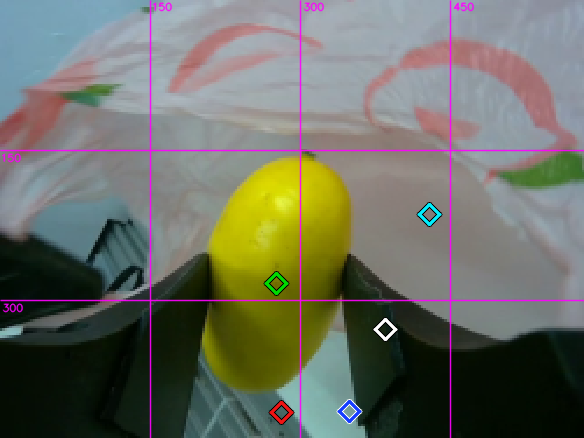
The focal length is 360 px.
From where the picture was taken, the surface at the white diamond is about 8.2 centimeters away.
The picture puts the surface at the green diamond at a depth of 12.3 centimeters.
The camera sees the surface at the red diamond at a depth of 31.6 centimeters.
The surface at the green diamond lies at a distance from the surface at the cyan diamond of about 19.3 centimeters.
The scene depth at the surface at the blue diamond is 27.3 centimeters.
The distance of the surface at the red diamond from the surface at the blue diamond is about 7.2 centimeters.
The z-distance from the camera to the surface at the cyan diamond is 27.8 centimeters.
